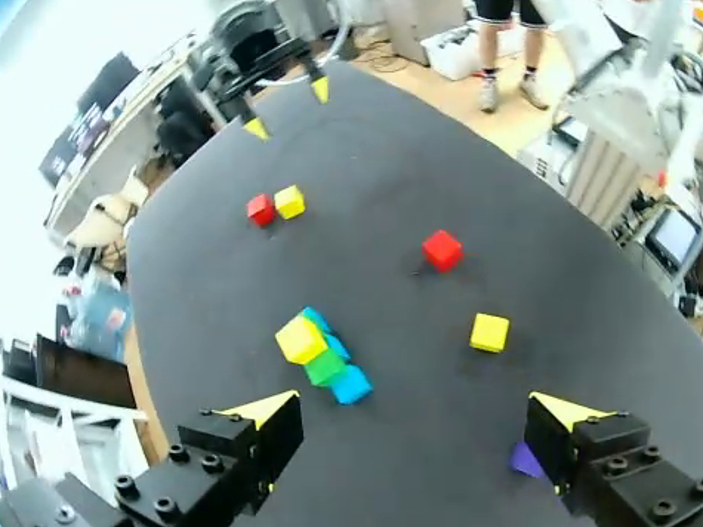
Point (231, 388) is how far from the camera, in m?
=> Roughly 0.379 meters from the viewpoint.
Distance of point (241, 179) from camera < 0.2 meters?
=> nope
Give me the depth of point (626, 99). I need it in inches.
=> Estimated at 12.5 inches.
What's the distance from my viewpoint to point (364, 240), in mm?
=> Roughly 401 millimeters.
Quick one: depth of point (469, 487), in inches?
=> About 9.4 inches from the camera.
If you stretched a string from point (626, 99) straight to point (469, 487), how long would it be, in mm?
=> 629 millimeters
